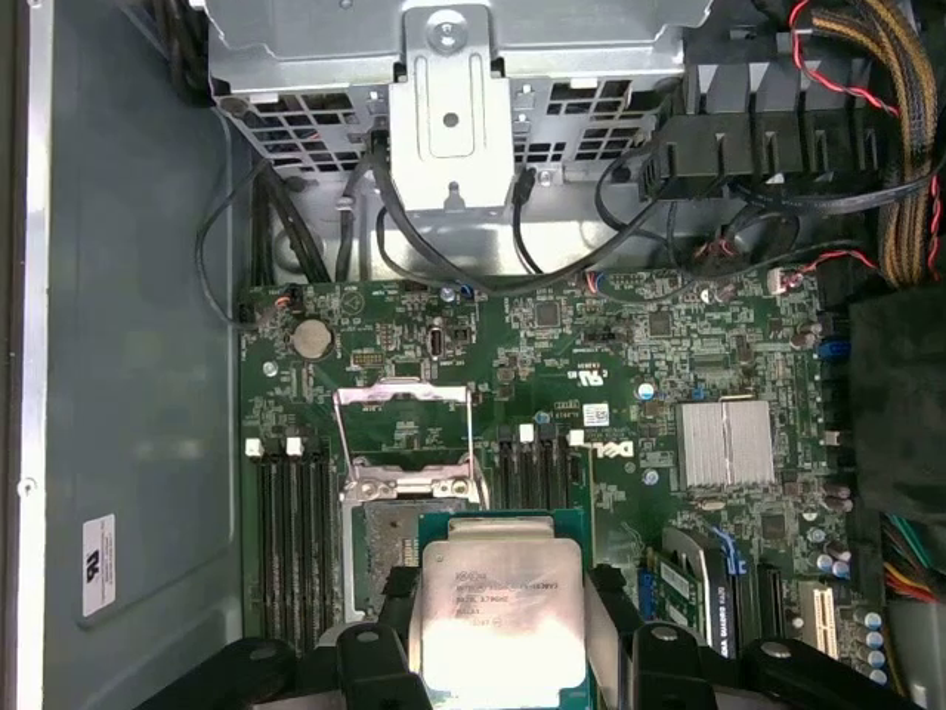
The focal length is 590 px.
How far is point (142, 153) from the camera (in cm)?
22.5
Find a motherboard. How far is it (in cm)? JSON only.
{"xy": [645, 403], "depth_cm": 30.0}
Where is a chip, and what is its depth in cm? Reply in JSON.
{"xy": [547, 309], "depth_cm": 30.7}
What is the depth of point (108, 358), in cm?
19.6
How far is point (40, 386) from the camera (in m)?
0.158
